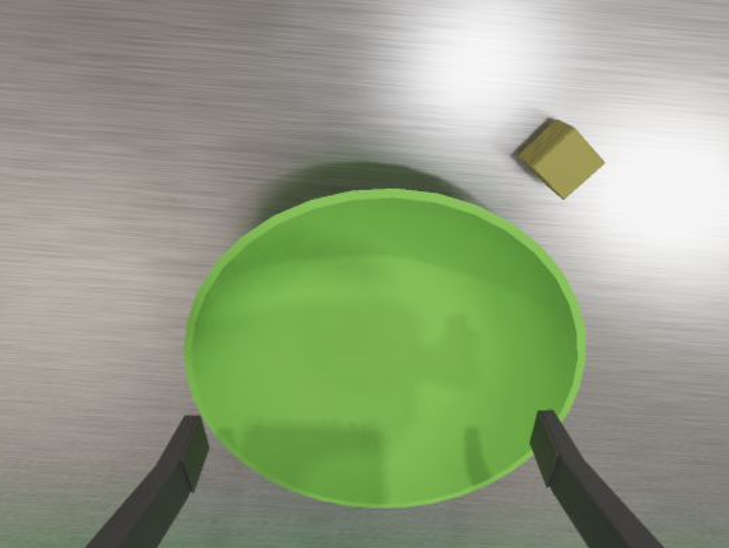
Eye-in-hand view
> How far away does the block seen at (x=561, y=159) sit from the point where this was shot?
0.157m
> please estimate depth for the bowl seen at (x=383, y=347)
0.211m
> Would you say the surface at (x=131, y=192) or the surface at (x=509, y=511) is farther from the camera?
the surface at (x=509, y=511)
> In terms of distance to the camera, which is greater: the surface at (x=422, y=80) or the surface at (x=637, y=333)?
the surface at (x=637, y=333)
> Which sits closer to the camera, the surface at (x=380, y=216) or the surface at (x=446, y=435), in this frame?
the surface at (x=380, y=216)
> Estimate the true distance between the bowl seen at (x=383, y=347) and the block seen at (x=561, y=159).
0.109m
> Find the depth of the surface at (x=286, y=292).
0.195m
